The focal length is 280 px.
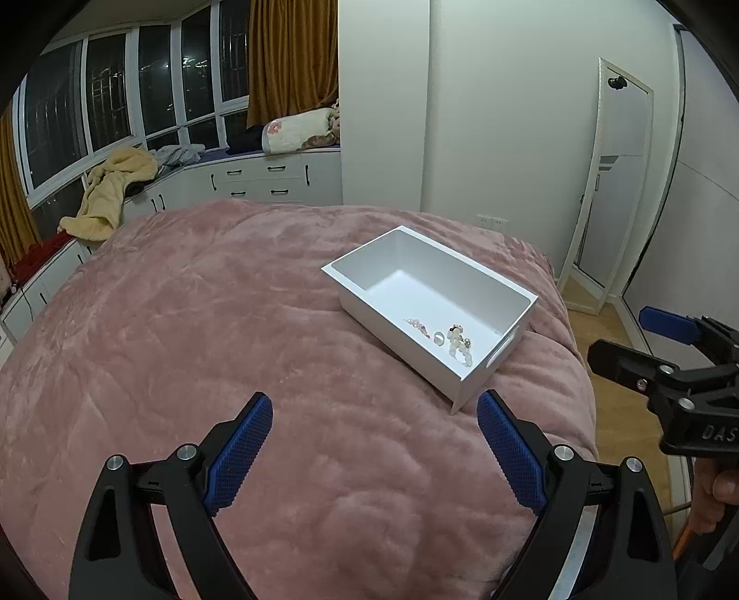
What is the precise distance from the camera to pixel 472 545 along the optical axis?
0.214m

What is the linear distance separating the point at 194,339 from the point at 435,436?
0.438 meters

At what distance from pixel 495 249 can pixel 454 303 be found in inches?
9.01

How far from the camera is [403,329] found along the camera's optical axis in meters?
0.349

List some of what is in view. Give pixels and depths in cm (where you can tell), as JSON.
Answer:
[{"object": "pink plush cover", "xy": [208, 323], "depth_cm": 47.8}, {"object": "leaning mirror", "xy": [614, 184]}, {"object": "yellow robe", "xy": [110, 194]}, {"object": "white rectangular box", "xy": [517, 300], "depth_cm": 37.8}]

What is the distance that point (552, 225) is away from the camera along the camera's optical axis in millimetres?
1231

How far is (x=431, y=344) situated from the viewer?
0.328m

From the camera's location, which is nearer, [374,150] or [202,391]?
[202,391]

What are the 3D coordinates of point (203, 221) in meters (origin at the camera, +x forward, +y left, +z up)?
(0.718, 0.512, 0.294)

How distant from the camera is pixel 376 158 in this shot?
3.703 ft

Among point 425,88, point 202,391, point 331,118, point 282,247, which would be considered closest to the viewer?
point 202,391

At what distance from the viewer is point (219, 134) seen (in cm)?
194.0

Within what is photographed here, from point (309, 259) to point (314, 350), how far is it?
26.0 centimetres

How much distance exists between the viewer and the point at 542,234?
1287 mm

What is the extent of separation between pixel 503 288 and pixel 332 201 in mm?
1508

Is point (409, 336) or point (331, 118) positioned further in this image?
point (331, 118)

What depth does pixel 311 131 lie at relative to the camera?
4.410 ft

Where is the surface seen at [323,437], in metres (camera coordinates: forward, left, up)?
(0.336, 0.062, -0.153)
